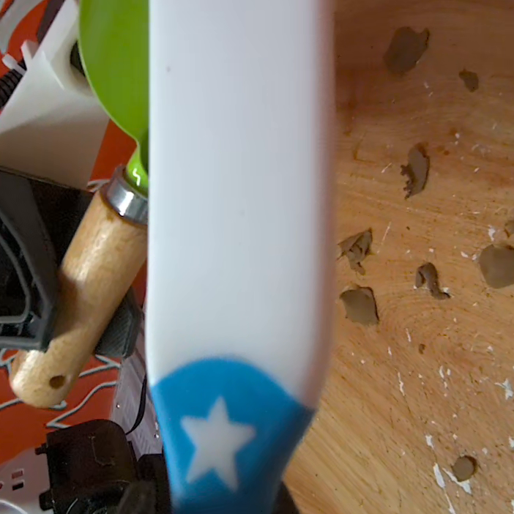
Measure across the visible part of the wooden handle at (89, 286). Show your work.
Real size ≈ 7.3 cm
Edges: (31, 404), (124, 218)
Apparent size = sqrt((124 - 31)^2 + (404 - 218)^2) = 208 px
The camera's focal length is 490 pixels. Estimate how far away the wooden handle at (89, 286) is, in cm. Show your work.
Distance from the camera = focal length * real size / apparent size = 490 * 7.3 / 208 = 17.2 cm
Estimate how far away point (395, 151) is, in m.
0.32
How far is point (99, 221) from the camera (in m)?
0.16
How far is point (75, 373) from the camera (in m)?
0.17
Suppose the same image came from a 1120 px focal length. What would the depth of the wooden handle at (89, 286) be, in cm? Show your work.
Distance from the camera = focal length * real size / apparent size = 1120 * 7.3 / 208 = 39.3 cm
